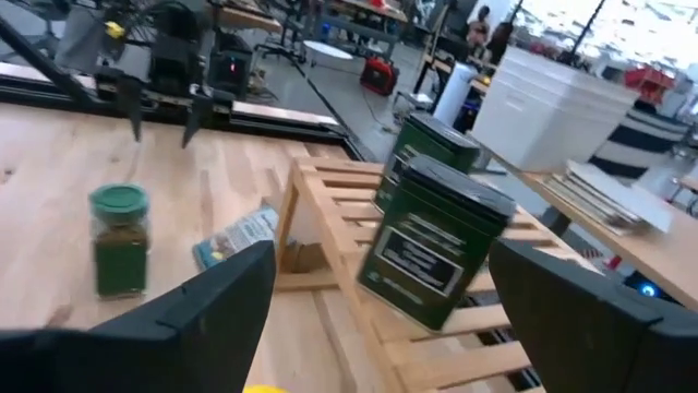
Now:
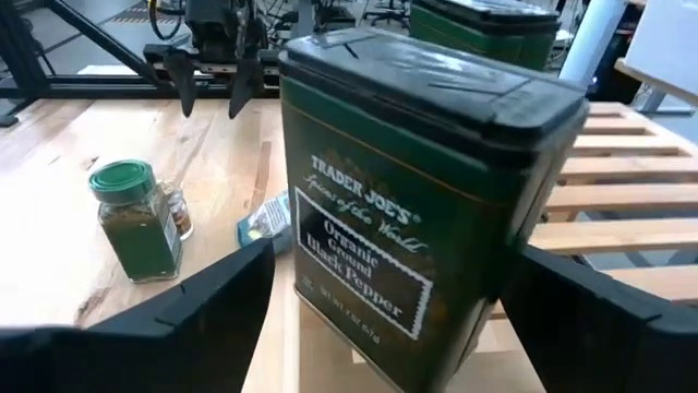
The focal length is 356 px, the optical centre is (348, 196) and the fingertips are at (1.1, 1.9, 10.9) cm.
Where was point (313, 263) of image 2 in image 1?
[385, 265]
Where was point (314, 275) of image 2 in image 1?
[383, 271]
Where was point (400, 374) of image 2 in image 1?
[427, 319]
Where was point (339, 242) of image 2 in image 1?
[413, 253]
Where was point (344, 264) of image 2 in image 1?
[412, 263]
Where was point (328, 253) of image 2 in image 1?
[402, 259]
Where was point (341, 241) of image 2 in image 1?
[415, 252]
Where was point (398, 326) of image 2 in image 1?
[437, 292]
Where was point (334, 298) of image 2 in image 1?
[394, 283]
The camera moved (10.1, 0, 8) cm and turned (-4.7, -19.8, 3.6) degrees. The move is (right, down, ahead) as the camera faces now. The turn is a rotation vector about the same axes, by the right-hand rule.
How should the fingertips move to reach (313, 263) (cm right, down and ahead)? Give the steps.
Match in image 1: (385, 265)
Lens distortion: small
With the camera's turn undone = (385, 265) rotated by (4.7, 19.8, -3.6) degrees = (522, 234)
Parallax in x = 522 - 313 = 209 px
Pixels from centre = 522 - 348 = 174 px
Depth = (focal length * move right - pixels from centre * move ahead) / parallax = (356 * 10.1 - 174 * 8) / 209 = (3595.6 - 1392) / 209 = 2203.6 / 209 = 10.5 cm
Right of the camera = (x - centre x) * depth / focal length = (313 - 348) * 10.5 / 356 = -1.0 cm
Down from the camera = (y - centre y) * depth / focal length = (263 - 196) * 10.5 / 356 = 2.0 cm
From the fingertips = (right, down, depth) - fingertips = (-1.0, 2.0, 10.5) - (1.1, 1.9, 10.9) = (-2.1, 0.1, -0.4) cm
Between the fingers? maybe
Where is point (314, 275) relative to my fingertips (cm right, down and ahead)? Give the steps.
Match in image 1: (383, 271)
Lens distortion: small
With the camera's turn undone = (383, 271) rotated by (4.7, 19.8, -3.6) degrees = (520, 240)
Parallax in x = 520 - 314 = 206 px
Pixels from centre = 520 - 348 = 172 px
Depth = (focal length * move right - pixels from centre * move ahead) / parallax = (356 * 10.1 - 172 * 8) / 206 = (3595.6 - 1376) / 206 = 2219.6 / 206 = 10.8 cm
Right of the camera = (x - centre x) * depth / focal length = (314 - 348) * 10.8 / 356 = -1.0 cm
Down from the camera = (y - centre y) * depth / focal length = (275 - 196) * 10.8 / 356 = 2.4 cm
From the fingertips = (right, down, depth) - fingertips = (-1.0, 2.4, 10.8) - (1.1, 1.9, 10.9) = (-2.1, 0.5, -0.1) cm
Between the fingers? maybe
